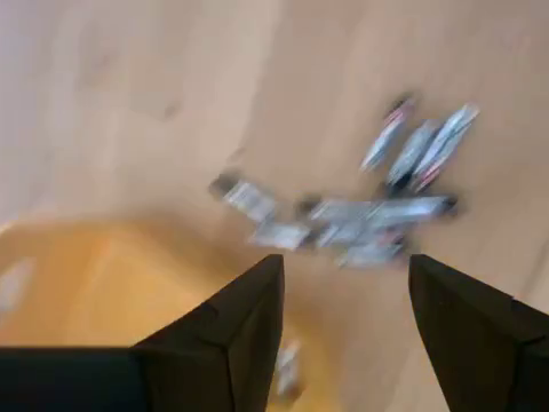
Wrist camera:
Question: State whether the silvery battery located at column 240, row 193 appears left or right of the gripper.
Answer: Left

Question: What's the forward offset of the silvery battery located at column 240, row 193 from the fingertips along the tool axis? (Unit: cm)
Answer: ~11.7 centimeters

